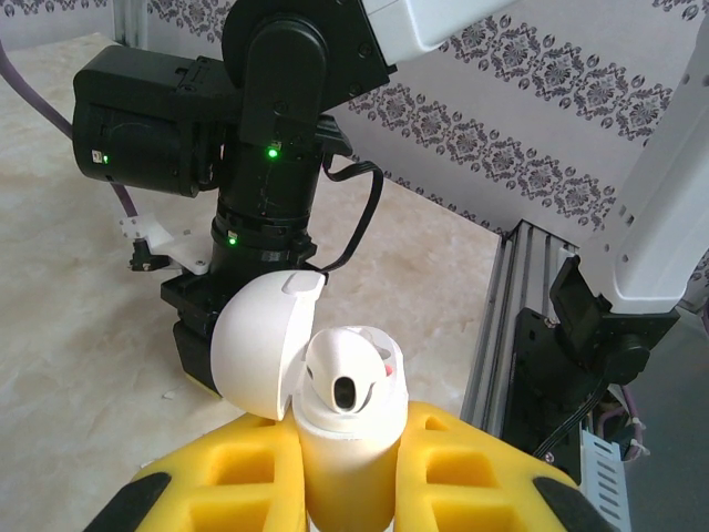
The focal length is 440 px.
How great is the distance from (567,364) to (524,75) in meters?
0.39

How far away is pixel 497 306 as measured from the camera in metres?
0.52

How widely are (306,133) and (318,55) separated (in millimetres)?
37

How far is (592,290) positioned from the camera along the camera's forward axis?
34.0 cm

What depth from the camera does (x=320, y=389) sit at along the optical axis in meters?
0.07

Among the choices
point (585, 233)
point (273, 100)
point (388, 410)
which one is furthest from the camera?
point (585, 233)

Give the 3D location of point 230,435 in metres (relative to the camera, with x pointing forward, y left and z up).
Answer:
(0.071, 0.019, -0.027)

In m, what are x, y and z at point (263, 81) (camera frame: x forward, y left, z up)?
(0.185, 0.036, 0.080)

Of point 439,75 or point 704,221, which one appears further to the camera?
point 439,75

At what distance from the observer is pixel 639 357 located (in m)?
0.34

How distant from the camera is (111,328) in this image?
0.34 metres

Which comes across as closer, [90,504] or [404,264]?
[90,504]

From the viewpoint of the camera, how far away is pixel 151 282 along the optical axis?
0.39 m

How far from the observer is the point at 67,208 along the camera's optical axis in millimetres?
415

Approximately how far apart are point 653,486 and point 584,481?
7.9cm

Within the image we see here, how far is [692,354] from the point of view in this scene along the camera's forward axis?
56.5 centimetres

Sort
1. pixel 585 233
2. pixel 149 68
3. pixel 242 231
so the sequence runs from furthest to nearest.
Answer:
pixel 585 233
pixel 242 231
pixel 149 68

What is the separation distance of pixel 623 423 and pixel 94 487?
1.520 feet

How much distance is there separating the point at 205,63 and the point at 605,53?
1.684ft

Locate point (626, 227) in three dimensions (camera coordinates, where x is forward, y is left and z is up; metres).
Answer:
(0.299, -0.193, 0.029)

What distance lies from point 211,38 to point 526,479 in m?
0.81

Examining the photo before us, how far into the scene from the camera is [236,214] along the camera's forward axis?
0.25 metres

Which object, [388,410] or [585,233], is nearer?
[388,410]
